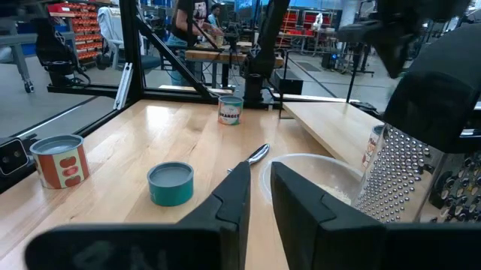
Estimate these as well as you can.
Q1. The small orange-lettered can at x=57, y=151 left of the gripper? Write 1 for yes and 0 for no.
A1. 1

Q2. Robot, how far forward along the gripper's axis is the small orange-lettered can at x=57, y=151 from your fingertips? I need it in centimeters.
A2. Roughly 21.9 centimeters ahead of the tips.

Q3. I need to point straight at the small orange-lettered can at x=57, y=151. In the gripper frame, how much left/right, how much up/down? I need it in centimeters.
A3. Move 27.2 centimeters to the left and 8.8 centimeters down.

